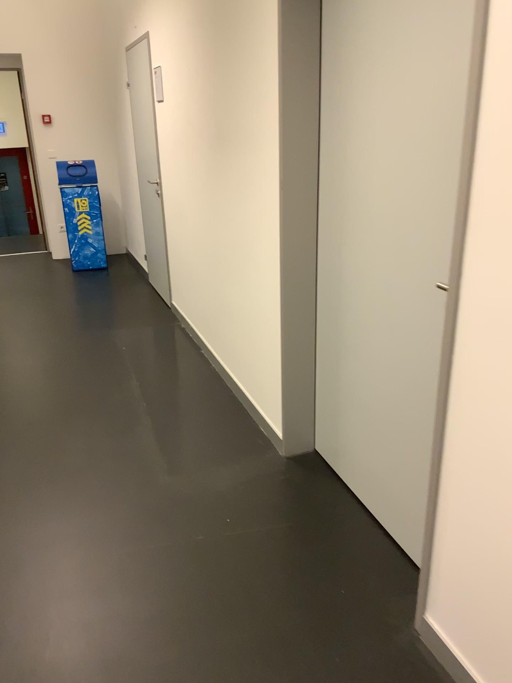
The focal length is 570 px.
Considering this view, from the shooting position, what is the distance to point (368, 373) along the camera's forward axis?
6.75 ft

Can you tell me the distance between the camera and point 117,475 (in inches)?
97.8

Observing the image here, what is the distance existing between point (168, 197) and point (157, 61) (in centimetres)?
90

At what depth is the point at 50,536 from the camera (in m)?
2.12

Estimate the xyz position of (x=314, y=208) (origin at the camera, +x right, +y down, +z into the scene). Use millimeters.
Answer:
(235, -495, 2230)

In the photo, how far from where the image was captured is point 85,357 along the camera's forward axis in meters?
3.75

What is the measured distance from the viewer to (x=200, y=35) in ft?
9.87

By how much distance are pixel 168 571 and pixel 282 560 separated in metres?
0.40

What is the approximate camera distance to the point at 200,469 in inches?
99.4

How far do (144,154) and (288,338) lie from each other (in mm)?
2984

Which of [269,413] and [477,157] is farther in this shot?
[269,413]

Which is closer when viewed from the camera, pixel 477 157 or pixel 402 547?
pixel 477 157

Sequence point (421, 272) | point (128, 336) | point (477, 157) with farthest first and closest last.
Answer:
point (128, 336) → point (421, 272) → point (477, 157)

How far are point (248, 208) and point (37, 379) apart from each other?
177 cm

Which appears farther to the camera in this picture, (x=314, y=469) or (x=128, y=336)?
(x=128, y=336)

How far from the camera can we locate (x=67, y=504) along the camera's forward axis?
229 cm

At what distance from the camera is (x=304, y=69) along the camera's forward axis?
207 cm

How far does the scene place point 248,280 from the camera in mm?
2711

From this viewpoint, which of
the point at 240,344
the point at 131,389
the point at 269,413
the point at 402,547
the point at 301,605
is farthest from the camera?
the point at 131,389

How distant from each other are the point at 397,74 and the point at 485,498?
1186 mm

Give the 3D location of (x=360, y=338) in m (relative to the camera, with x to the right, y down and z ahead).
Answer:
(0.38, 0.02, 2.07)

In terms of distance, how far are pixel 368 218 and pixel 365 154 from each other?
207 mm

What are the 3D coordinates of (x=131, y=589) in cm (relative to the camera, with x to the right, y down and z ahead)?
(-41, 84, 187)
